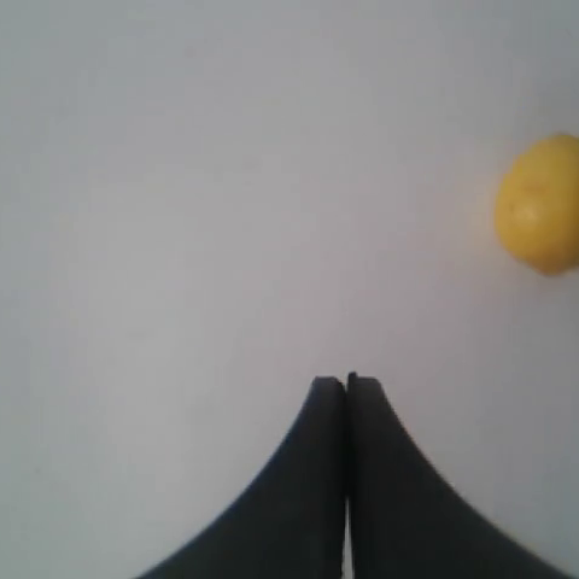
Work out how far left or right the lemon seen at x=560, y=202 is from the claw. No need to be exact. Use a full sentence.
With respect to the gripper tips, the lateral displacement of the lemon seen at x=560, y=202 is 9 centimetres to the right.
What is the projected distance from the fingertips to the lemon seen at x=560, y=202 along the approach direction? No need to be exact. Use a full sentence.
Along the tool axis, the lemon seen at x=560, y=202 sits beyond the tool tip by 14 centimetres.
